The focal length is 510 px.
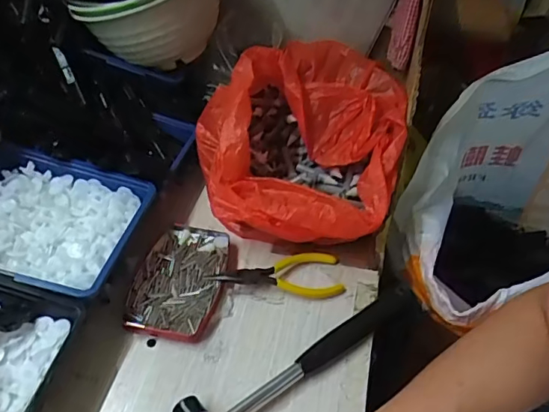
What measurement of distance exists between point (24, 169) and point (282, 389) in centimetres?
32.6

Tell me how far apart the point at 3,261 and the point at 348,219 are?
305mm

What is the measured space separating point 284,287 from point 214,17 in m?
0.29

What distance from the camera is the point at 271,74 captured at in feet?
1.84

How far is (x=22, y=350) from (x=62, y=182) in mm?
171

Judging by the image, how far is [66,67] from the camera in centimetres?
55.2

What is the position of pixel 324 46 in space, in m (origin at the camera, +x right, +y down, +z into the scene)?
(0.059, -0.188, 0.599)

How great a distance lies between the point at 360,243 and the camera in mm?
503

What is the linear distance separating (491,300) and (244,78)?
31.6cm

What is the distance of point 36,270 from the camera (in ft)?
1.47

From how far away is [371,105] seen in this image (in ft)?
1.75

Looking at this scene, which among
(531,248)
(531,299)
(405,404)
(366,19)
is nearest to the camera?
(405,404)

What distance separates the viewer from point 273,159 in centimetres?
56.5

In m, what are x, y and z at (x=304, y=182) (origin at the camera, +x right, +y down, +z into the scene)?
(0.031, -0.024, 0.528)

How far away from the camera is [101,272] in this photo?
434mm

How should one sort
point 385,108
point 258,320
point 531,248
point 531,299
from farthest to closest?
point 531,248
point 385,108
point 258,320
point 531,299

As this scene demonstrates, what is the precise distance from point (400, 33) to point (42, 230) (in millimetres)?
436

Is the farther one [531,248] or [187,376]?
[531,248]

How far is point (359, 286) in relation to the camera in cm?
48.5

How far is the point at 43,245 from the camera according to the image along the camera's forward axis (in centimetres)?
46.3

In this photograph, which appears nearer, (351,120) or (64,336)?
(64,336)

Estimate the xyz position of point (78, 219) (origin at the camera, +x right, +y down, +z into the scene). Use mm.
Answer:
(-185, 12, 481)

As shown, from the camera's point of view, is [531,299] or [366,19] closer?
[531,299]
